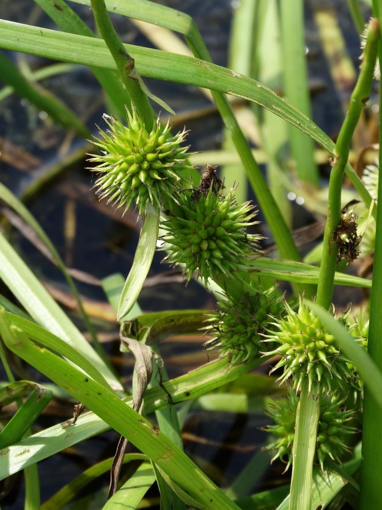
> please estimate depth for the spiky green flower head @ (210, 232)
18.1 cm
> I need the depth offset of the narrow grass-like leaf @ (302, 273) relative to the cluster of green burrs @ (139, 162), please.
2.5 cm
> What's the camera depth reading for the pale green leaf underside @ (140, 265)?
17.4 cm
